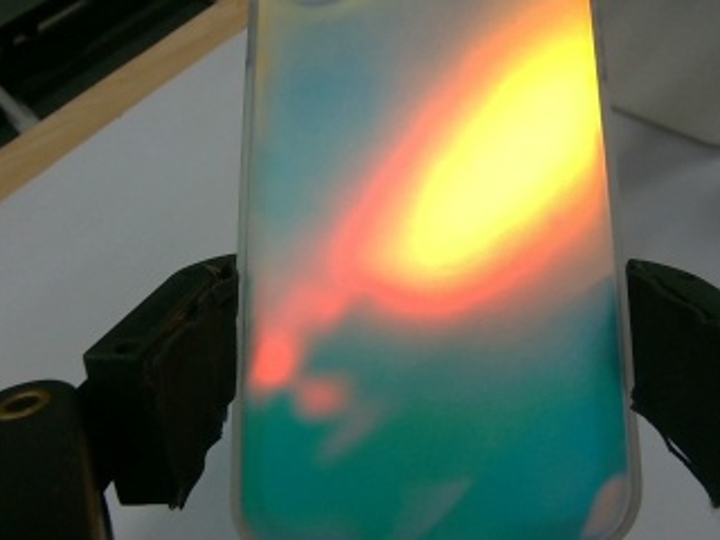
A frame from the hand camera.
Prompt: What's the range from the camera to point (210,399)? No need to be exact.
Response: Its depth is about 0.08 meters.

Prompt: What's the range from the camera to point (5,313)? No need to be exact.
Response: Its depth is about 0.29 meters.

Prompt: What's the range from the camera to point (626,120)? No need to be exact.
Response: Its depth is about 0.28 meters.

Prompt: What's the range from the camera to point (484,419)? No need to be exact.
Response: Its depth is about 0.08 meters.

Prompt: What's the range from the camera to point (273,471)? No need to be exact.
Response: Its depth is about 0.08 meters.

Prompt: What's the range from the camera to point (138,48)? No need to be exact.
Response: Its depth is about 1.63 meters.

